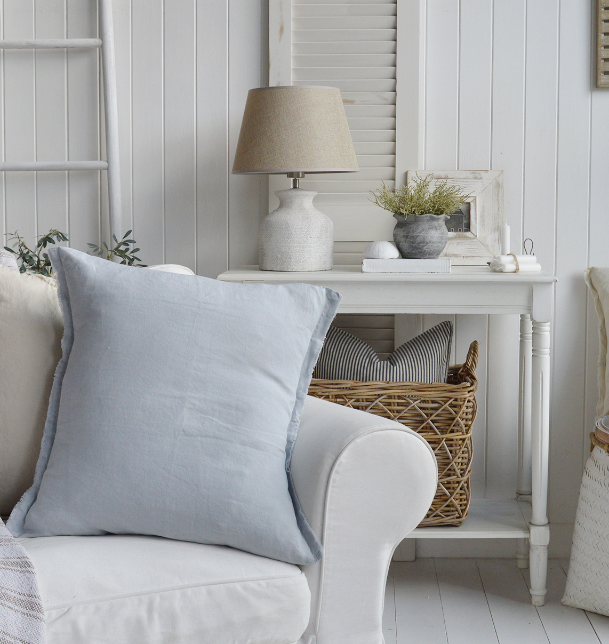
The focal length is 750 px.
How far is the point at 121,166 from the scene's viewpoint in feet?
7.42

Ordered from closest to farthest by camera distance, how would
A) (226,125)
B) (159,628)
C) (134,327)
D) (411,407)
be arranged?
(159,628)
(134,327)
(411,407)
(226,125)

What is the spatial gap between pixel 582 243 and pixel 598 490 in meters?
0.75

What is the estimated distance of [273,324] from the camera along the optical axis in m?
1.38

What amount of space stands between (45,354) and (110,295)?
7.1 inches

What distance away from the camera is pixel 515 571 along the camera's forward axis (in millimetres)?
2210

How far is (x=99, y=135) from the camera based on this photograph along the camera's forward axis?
7.38ft

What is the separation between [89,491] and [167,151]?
1289 mm

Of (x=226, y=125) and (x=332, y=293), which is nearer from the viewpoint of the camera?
(x=332, y=293)

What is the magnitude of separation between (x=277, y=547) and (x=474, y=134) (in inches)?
57.8

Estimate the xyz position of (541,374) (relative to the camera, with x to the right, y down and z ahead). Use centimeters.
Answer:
(60, 13, 193)

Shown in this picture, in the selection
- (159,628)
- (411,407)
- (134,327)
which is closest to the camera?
(159,628)

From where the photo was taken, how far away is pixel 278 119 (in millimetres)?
1907

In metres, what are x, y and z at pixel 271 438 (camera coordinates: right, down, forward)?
(-0.06, 0.20, 1.32)

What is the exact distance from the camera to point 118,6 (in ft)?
7.25

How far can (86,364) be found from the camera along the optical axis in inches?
52.0

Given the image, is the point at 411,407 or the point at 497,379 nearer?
the point at 411,407

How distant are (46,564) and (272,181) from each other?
134 centimetres

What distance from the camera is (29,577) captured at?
111 centimetres

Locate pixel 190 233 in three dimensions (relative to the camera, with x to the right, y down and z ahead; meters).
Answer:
(-0.35, -0.27, 2.28)

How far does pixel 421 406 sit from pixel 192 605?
36.4 inches

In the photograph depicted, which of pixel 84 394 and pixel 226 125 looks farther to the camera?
pixel 226 125

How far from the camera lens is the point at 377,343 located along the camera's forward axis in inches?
90.2
